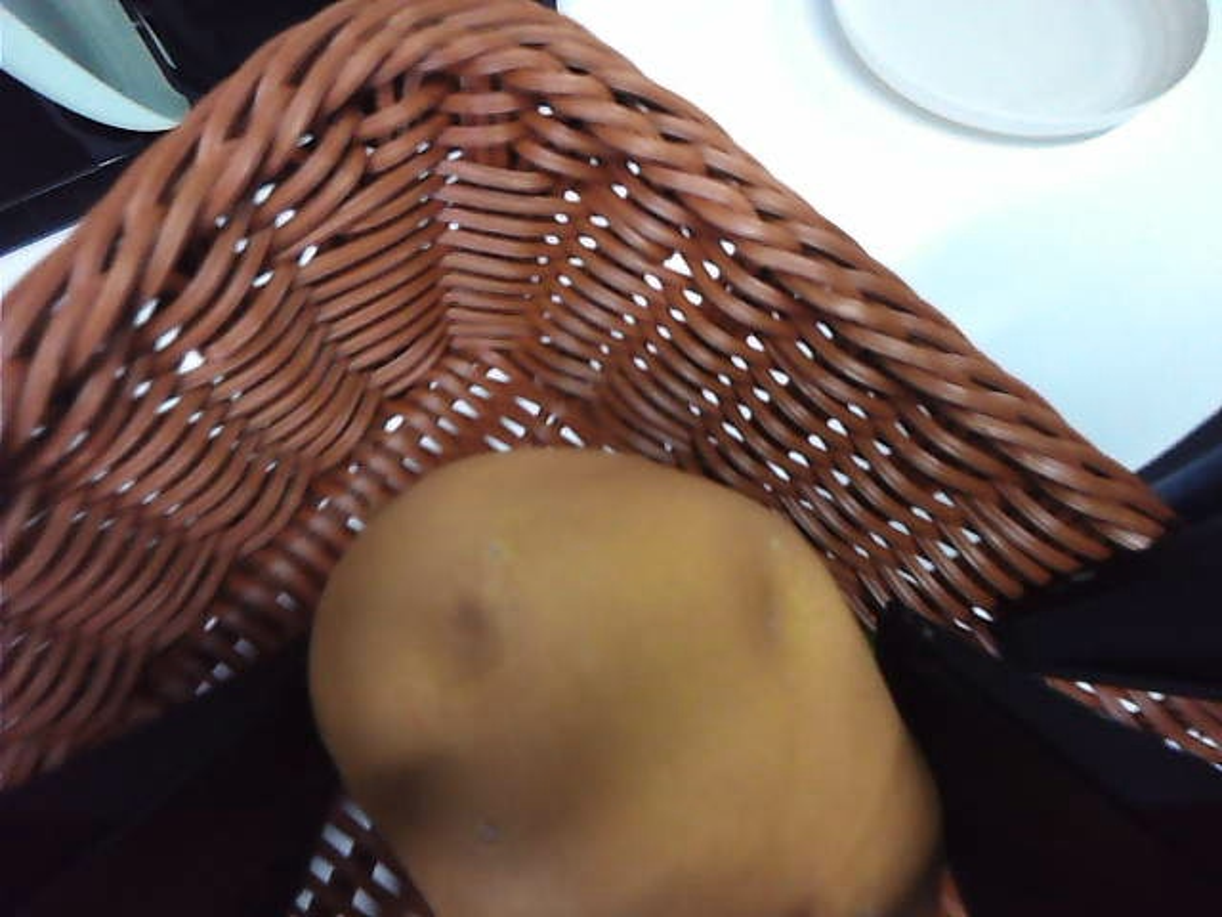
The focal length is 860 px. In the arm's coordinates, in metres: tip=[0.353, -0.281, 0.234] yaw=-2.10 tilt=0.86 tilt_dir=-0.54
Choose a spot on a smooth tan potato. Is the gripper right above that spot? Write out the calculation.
Smooth tan potato: at (619, 696)
Where the gripper would land: (625, 635)
Gap right in the picture ≈ -0.001 m
Gap up in the picture ≈ -0.022 m
Picture right, in the arm's axes = (cos(yaw), sin(yaw)) = (cos(-2.10), sin(-2.10)) = (-0.505, -0.863)
Picture up, in the arm's axes = (-sin(yaw), cos(yaw)) = (0.863, -0.505)
Move = gap right * picture right + gap up * picture up = -0.001 * (-0.505, -0.863) + (-0.022) * (0.863, -0.505) = (-0.018, 0.012) m
Target = tip + move = (0.353, -0.281) + (-0.018, 0.012) = (0.335, -0.269) m
Length of the move = sqrt((-0.018)^2 + 0.012^2) = 0.022 m
Lined up (within 0.02 m)? 0.022 >= 0.02, so no
